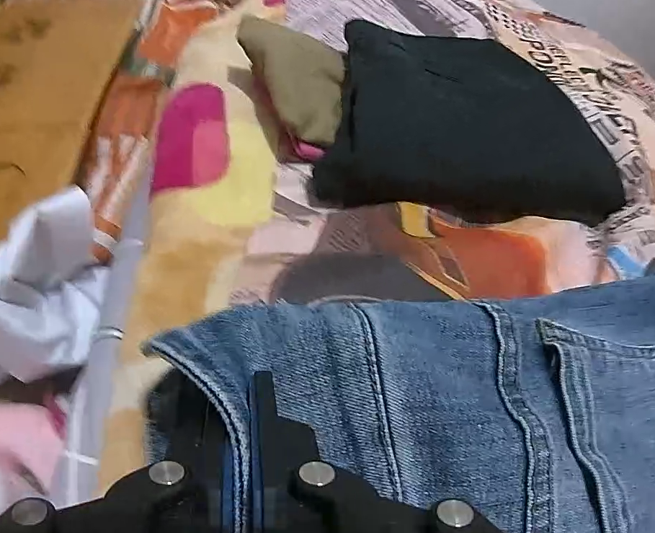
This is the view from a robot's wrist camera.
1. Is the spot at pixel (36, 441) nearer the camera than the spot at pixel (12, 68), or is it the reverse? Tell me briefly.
The closer one is the spot at pixel (36, 441).
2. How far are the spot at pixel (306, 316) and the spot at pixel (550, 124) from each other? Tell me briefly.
Just about 307mm.
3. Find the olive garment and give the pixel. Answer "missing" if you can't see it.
(298, 77)
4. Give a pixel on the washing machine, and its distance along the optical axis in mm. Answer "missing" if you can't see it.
missing
